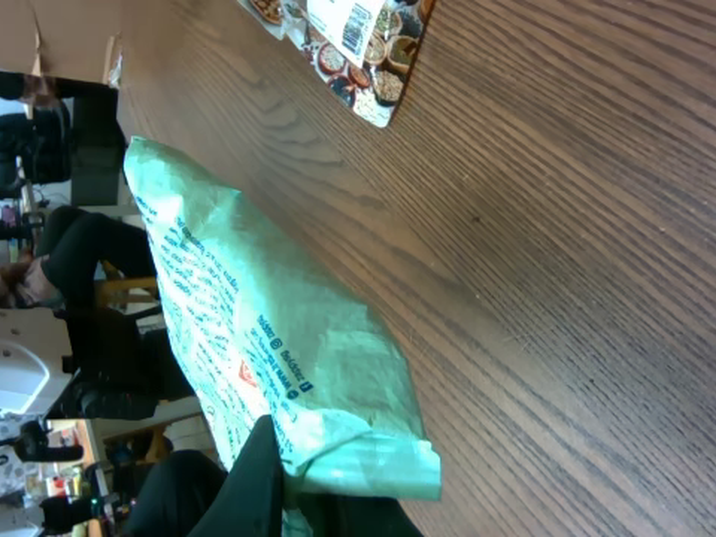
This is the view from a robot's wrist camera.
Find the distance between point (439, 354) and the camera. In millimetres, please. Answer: 268 mm.
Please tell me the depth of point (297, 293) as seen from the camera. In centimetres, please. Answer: 9.9 cm.
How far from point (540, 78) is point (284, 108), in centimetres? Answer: 21.8 cm.
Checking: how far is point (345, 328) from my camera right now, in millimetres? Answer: 93 mm.
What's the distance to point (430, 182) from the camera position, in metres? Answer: 0.262 m.
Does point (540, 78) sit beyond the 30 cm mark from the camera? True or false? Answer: False.
